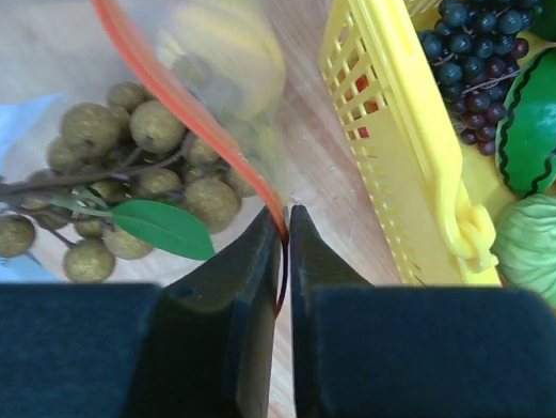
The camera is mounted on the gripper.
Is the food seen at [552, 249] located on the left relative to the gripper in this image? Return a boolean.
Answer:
false
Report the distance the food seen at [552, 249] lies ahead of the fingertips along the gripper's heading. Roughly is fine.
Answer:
roughly 8 cm
